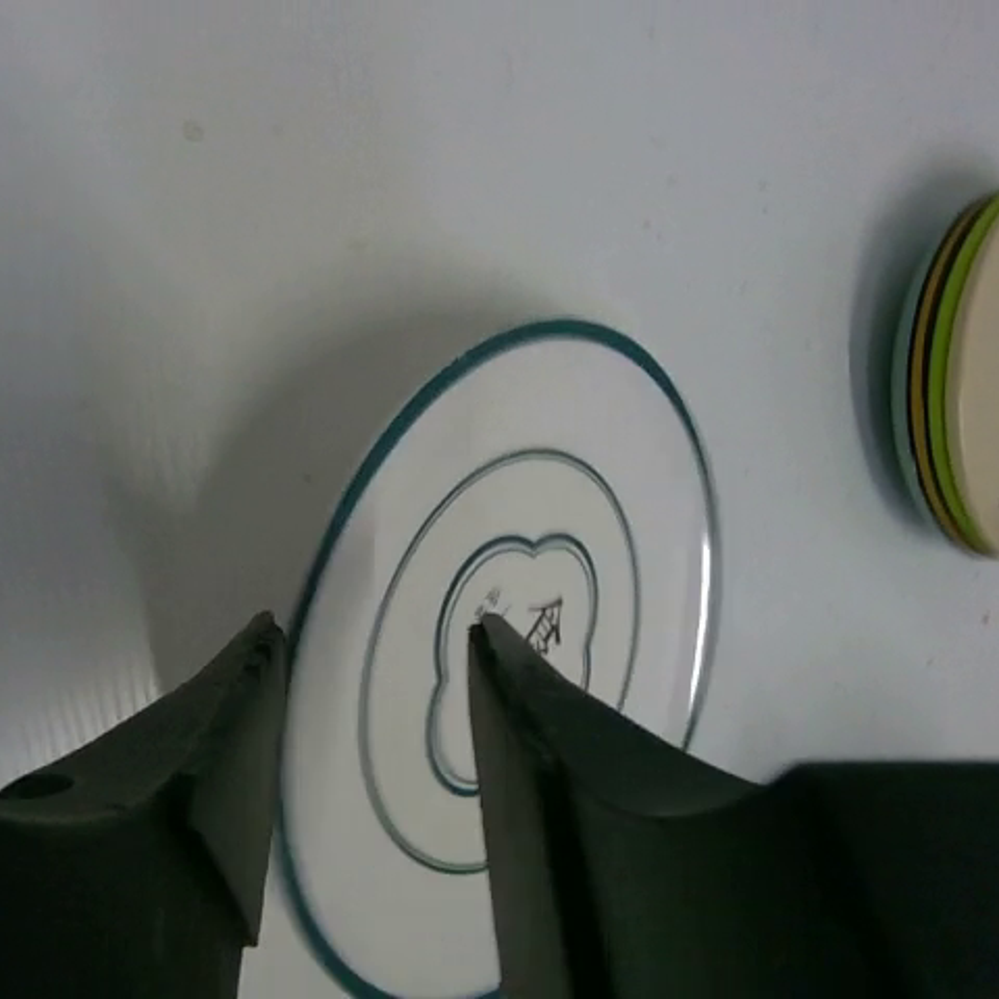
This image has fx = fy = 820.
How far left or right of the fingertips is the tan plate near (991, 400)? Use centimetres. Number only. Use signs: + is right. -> 24.0
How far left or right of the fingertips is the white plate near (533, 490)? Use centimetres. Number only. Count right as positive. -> 4.5
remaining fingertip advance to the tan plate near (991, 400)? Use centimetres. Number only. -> 15.7
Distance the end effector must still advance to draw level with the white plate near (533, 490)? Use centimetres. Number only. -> 7.6
